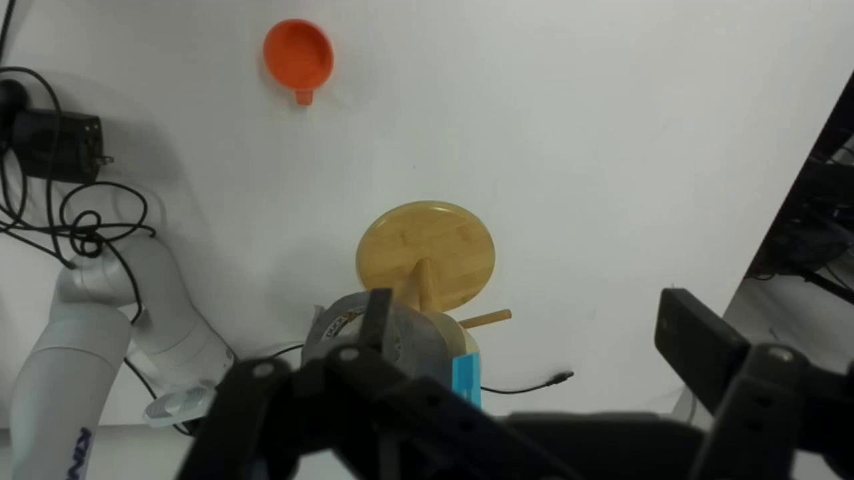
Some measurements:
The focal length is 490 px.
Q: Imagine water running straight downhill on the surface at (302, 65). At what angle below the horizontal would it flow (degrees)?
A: 31
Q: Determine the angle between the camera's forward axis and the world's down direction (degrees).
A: 35
